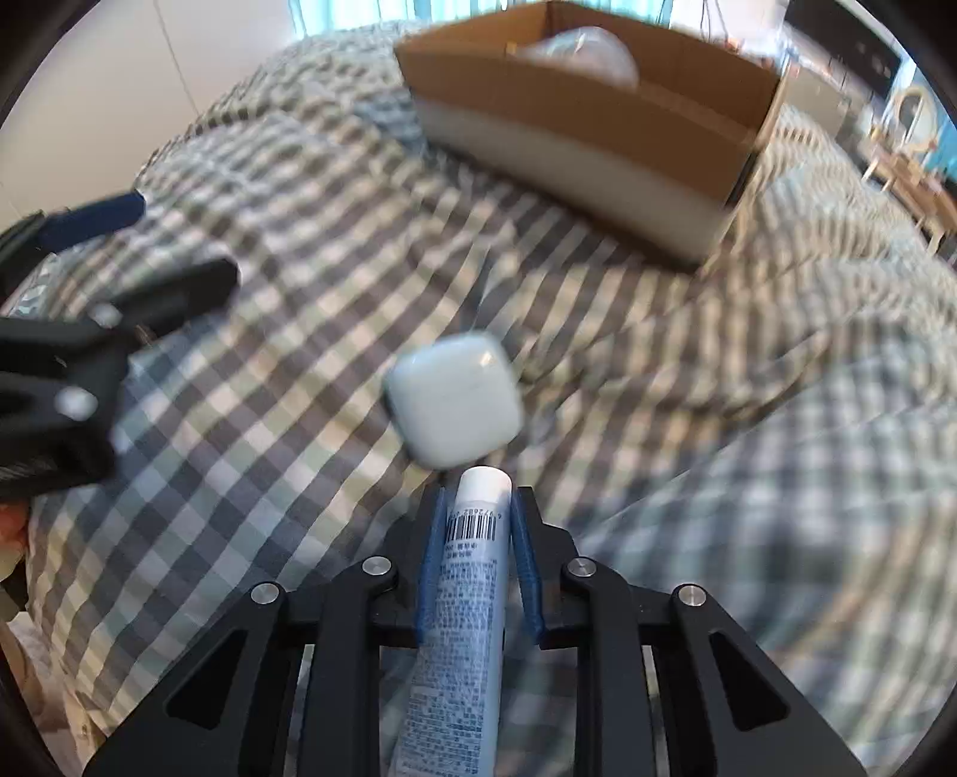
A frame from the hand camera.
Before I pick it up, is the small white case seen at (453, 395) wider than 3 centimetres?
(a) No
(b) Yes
b
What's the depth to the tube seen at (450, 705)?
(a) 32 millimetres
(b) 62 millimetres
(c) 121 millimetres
b
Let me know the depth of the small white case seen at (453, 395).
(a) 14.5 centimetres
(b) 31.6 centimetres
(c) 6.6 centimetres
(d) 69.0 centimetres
a
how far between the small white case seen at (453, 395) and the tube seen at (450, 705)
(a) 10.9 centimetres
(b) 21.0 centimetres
a
